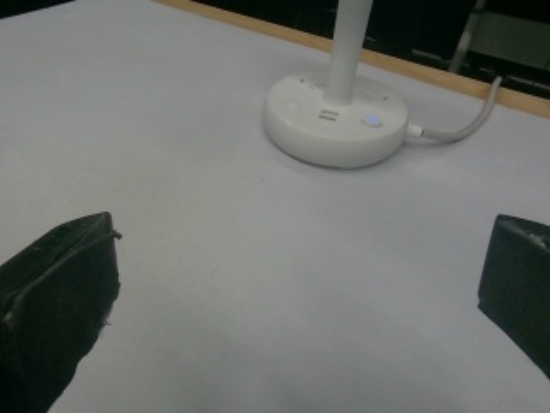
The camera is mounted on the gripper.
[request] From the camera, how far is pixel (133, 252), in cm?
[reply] I'd estimate 21.9 cm.
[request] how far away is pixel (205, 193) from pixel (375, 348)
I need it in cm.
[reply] Looks like 14.6 cm.
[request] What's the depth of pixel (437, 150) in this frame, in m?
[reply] 0.318 m or so.
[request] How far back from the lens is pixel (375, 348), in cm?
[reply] About 18.7 cm from the camera.
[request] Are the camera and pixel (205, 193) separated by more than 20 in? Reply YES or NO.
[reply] NO
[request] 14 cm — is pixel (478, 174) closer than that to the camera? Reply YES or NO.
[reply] NO
